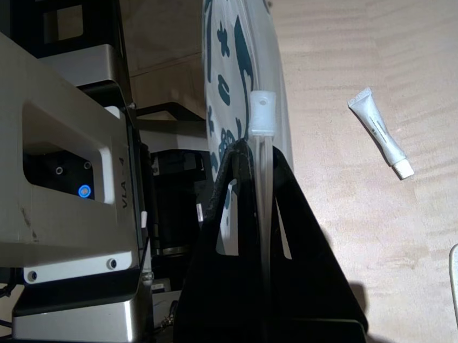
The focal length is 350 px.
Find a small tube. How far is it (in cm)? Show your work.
Location: (379, 132)
Edges: (357, 94), (402, 179)
Size in the image = √((402 - 357)² + (179 - 94)²) = 96 px
Physical size ≈ 7.3 cm
Depth = focal length × physical size / size in the image = 350 × 7.3 / 96 = 26.6 cm
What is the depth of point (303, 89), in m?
0.288
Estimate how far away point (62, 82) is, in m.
0.304
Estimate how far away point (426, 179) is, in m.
0.254
